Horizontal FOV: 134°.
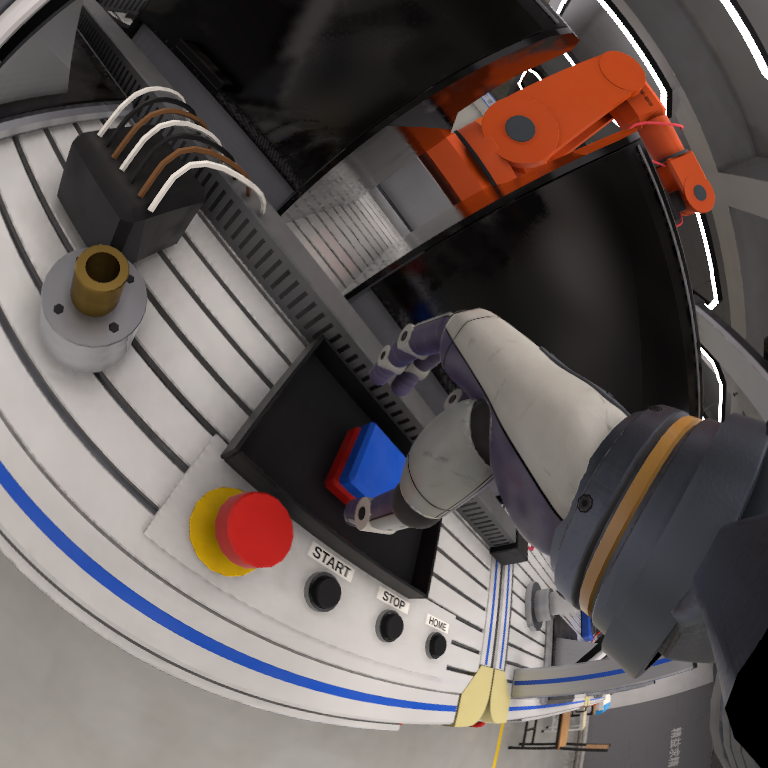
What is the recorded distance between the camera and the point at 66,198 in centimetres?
10.8

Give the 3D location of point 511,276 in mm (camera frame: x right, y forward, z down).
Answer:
(109, 256, -92)

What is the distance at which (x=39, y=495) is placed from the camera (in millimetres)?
82

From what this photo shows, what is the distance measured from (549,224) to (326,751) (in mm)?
1507

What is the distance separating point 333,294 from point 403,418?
0.13 m

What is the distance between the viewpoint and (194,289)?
196mm

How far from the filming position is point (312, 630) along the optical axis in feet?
0.54

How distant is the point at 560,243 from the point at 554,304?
56 millimetres

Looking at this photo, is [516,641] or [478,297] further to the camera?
[516,641]

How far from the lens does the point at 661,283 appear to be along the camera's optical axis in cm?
21.3

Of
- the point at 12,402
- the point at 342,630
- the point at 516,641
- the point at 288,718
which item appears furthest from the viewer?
the point at 288,718

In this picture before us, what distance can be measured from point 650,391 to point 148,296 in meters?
0.46

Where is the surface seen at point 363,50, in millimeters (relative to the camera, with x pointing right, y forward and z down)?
(-16, 165, -266)

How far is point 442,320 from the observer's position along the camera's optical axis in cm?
14.8

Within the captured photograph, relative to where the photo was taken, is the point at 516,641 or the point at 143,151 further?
the point at 516,641

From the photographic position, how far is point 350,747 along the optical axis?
26.54 inches

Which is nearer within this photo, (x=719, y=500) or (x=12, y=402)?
(x=719, y=500)

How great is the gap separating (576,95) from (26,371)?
819 millimetres

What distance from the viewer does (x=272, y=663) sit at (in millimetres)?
135

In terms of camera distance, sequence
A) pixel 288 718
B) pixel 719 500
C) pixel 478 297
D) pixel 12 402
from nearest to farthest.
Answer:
pixel 719 500 → pixel 12 402 → pixel 478 297 → pixel 288 718

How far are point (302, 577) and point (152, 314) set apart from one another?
18.9 cm

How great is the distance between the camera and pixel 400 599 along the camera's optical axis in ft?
0.77

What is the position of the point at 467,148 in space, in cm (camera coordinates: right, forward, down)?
(16.3, 51.2, -46.0)
